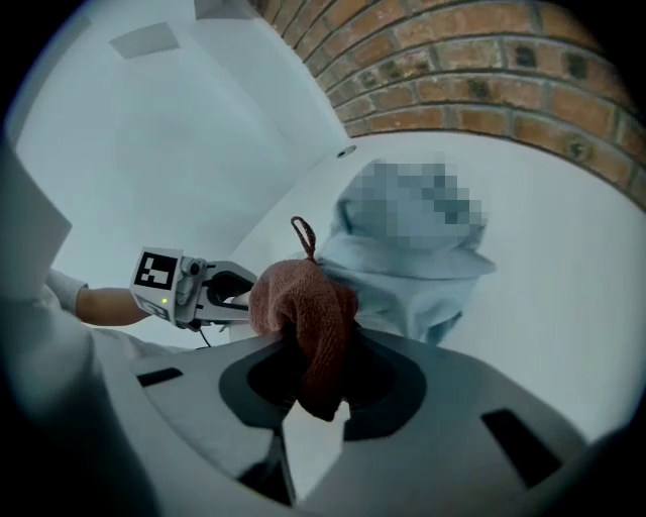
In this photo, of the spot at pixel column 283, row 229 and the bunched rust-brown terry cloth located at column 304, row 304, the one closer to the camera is the bunched rust-brown terry cloth located at column 304, row 304.
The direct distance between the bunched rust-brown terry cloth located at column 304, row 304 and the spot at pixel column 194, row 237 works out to 0.567 metres.
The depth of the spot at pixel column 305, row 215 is 0.336 metres.
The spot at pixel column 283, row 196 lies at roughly 0.494 metres from the camera.
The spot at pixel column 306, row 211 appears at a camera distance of 0.343 metres.
